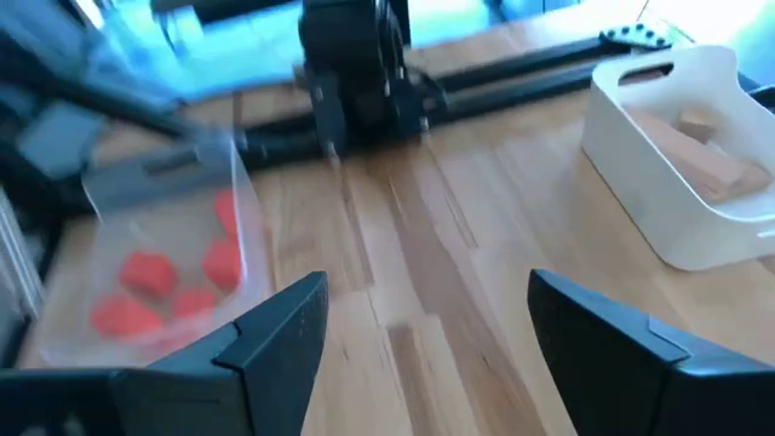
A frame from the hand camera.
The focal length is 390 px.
[request] Is the gap between the fingertips and the white bin at column 704, row 235 smaller than 400 mm? (yes/no)
[reply] yes
